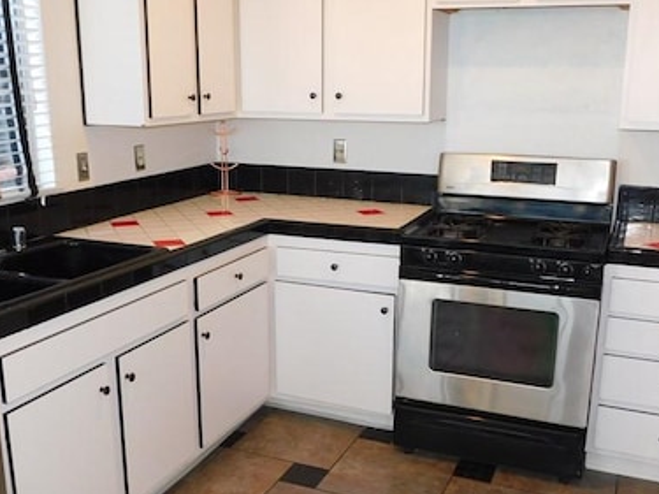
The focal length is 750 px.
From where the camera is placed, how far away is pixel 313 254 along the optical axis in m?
3.25

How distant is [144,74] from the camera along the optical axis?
2.96 m

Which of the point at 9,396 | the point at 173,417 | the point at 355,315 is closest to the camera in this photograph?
the point at 9,396

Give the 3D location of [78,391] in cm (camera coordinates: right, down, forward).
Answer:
(-76, 44, 225)

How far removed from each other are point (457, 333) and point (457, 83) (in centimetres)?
121

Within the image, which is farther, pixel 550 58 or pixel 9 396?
pixel 550 58

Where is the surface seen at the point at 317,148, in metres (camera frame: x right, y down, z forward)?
(-0.06, -0.50, 3.83)

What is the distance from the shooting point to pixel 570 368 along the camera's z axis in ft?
9.34

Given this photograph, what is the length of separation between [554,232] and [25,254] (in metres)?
2.06

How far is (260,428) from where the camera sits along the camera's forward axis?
3.37 metres

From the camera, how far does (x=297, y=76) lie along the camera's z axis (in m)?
3.49

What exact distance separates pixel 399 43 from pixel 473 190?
2.43 ft

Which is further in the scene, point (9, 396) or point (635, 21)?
point (635, 21)

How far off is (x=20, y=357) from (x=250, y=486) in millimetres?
1197

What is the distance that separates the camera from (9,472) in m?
2.01

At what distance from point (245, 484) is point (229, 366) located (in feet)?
1.57

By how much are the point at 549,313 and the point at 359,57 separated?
1394mm

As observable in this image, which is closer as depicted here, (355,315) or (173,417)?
(173,417)

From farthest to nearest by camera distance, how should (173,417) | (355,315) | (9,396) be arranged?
(355,315)
(173,417)
(9,396)

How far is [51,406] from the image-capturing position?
214 cm

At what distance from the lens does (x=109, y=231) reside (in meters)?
3.01

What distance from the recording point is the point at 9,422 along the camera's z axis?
1988 millimetres

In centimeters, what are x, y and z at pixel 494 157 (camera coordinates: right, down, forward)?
(74, -40, 341)
